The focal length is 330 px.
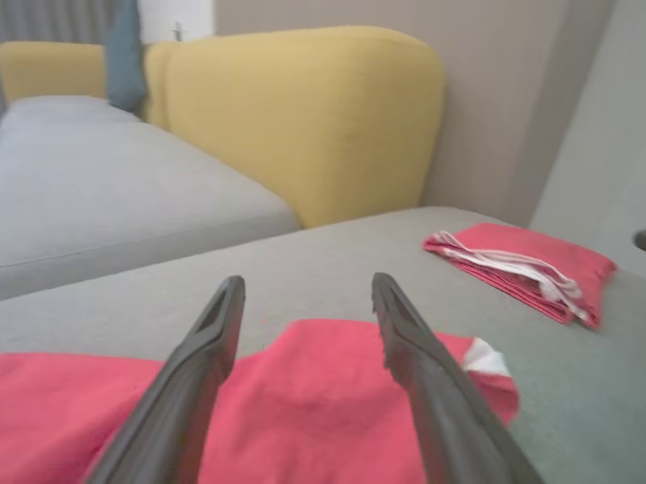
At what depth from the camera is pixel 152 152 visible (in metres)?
0.875

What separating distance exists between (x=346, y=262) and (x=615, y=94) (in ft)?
2.603

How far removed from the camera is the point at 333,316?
30.0cm

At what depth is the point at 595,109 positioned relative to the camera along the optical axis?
0.776 meters

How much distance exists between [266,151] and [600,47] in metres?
0.782

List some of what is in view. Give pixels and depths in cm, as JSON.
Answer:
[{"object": "red garment", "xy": [293, 383], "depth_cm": 17.5}]

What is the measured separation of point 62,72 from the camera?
202.6 centimetres

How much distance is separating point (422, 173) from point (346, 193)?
0.236 meters

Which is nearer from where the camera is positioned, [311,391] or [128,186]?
[311,391]

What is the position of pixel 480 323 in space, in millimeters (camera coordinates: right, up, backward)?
(152, -79, -321)

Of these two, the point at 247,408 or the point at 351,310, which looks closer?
the point at 247,408

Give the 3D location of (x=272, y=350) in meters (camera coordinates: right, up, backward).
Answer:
(-0.030, -0.065, -0.192)

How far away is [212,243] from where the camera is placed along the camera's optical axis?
569 mm

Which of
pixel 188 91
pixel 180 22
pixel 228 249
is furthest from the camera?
pixel 180 22

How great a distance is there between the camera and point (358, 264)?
1.305 ft

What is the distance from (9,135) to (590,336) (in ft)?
5.010

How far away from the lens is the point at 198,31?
1.736 meters

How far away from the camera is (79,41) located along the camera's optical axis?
273.1 centimetres
